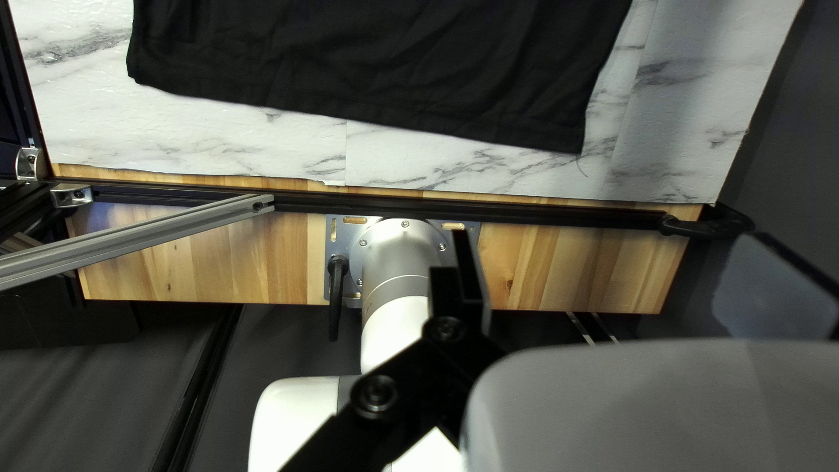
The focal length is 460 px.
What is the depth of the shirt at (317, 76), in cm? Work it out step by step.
True span: about 47.1 cm
Opposite edges: (130, 76), (597, 76)
Span in the image = 597 - 130 = 467 px
Depth = focal length * true span / span in the image = 460 * 47.1 / 467 = 46.4 cm
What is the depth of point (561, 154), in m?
0.529
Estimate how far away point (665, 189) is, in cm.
56.2
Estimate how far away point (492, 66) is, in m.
0.474
